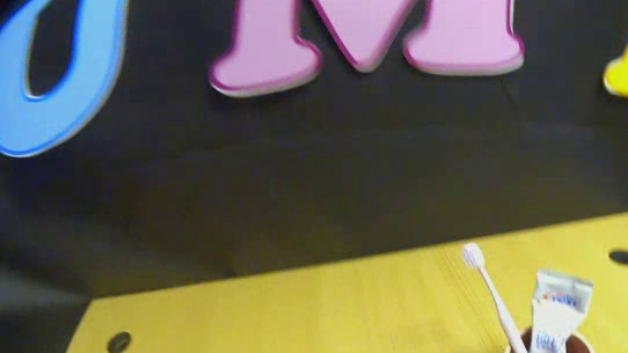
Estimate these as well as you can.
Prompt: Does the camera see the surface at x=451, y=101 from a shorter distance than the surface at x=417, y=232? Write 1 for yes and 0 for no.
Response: 1

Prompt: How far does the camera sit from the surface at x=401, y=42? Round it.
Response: 36 centimeters

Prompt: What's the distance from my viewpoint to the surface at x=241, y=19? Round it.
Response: 35 centimeters

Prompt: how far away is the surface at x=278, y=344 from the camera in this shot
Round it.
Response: 43 centimeters

